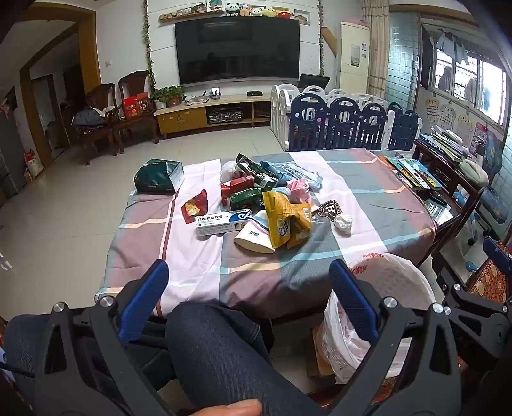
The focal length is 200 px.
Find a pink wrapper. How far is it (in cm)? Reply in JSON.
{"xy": [299, 187], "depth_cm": 49.2}
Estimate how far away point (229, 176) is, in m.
0.595
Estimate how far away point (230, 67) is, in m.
2.166
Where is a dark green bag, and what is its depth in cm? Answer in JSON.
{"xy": [156, 178], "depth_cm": 57.0}
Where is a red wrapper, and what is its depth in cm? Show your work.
Pixel: (195, 205)
Opposite edges: (183, 216), (207, 199)
Apparent span = √((207 − 183)² + (216 − 199)²) = 29 px
Actual span ≈ 8.0 cm
Depth = focal length × actual span ÷ apparent span = 200 × 8.0 ÷ 29 = 55.2 cm
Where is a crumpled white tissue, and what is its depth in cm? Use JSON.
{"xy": [343, 222], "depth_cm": 43.1}
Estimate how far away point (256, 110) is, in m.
2.319
